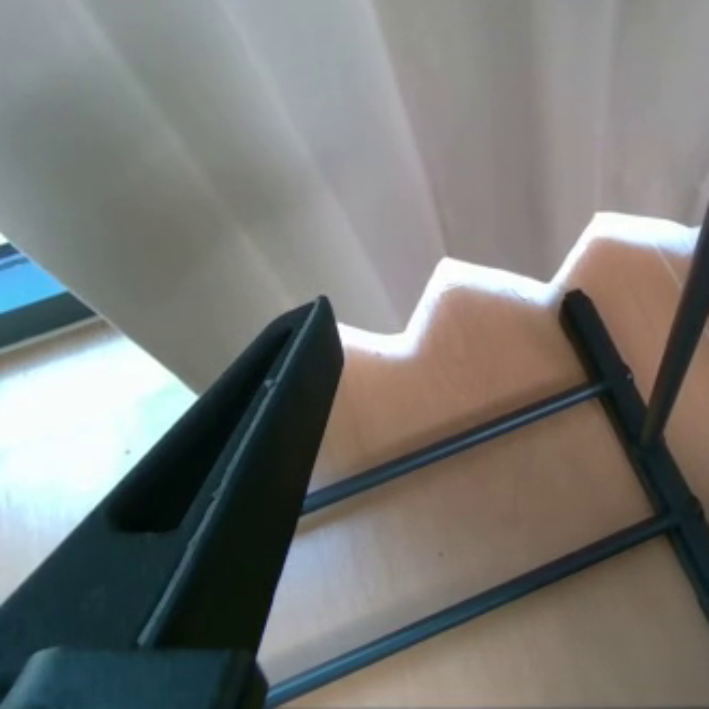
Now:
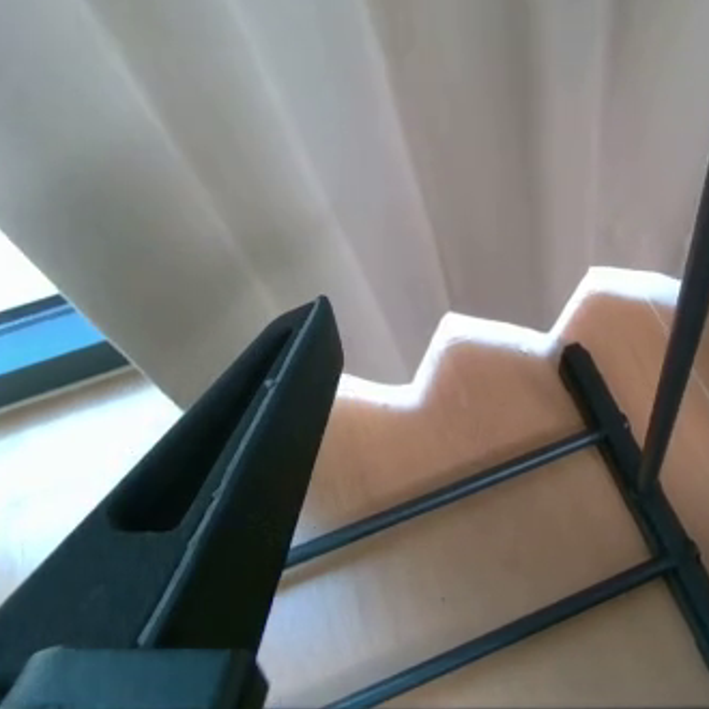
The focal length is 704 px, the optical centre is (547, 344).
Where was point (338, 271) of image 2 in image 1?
[324, 223]
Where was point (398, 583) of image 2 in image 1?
[395, 539]
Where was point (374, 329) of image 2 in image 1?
[365, 280]
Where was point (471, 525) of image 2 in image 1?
[469, 480]
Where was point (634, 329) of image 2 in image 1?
[640, 276]
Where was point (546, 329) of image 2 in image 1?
[547, 279]
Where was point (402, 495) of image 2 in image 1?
[398, 448]
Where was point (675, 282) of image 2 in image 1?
[687, 232]
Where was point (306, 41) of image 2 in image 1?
out of view
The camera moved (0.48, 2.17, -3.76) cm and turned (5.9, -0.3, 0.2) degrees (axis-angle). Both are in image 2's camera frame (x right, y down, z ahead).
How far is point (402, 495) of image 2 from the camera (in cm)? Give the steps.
Match in image 1: (398, 448)
Lens distortion: small
Corrected for the turn = (398, 448) rotated by (-5.9, 0.3, -0.2) degrees = (399, 524)
Parallax in y = 524 - 495 = 29 px
Pixels from centre = 524 - 344 = 180 px
Depth = (focal length * move down - pixels from centre * move ahead) / parallax = (704 * 2.17 - 180 * (-3.76)) / 29 = (1527.68 - (-676.8)) / 29 = 2204.48 / 29 = 76.0 cm
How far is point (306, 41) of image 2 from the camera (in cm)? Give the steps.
Match in image 1: out of view, so can't triangulate
Estimated depth ≈ 50.6 cm
